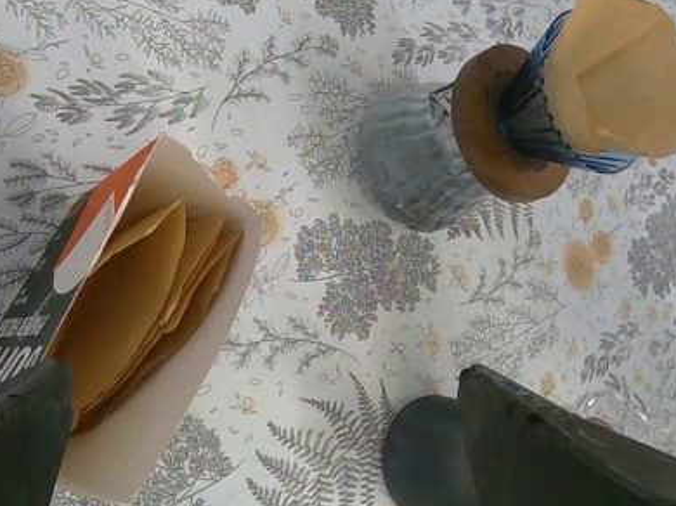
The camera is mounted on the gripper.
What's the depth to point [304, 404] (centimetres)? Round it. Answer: 44
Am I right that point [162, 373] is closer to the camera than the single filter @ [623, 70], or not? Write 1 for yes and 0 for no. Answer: 1
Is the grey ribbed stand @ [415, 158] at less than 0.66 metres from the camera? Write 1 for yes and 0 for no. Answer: 1
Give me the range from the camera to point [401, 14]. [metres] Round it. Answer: 0.55
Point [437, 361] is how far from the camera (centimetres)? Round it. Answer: 52
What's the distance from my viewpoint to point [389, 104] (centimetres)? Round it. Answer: 48
